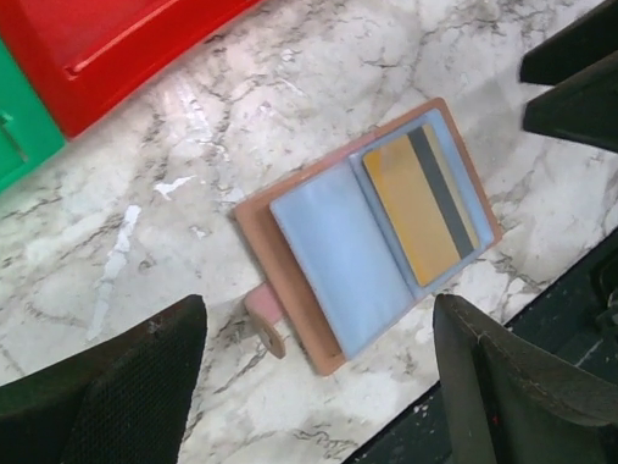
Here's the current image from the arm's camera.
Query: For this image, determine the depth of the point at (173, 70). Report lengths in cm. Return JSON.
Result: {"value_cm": 26.3}
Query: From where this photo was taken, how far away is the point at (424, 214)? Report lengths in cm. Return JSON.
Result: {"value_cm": 31.4}
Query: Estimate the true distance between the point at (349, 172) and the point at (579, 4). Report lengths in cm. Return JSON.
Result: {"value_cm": 27.5}
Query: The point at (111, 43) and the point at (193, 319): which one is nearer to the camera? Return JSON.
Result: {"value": "point at (193, 319)"}
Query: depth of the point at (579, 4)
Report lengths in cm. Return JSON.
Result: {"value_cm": 41.4}
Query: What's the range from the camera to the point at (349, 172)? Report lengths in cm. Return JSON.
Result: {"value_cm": 29.6}
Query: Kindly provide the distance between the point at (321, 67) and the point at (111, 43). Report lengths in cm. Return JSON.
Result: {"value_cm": 12.7}
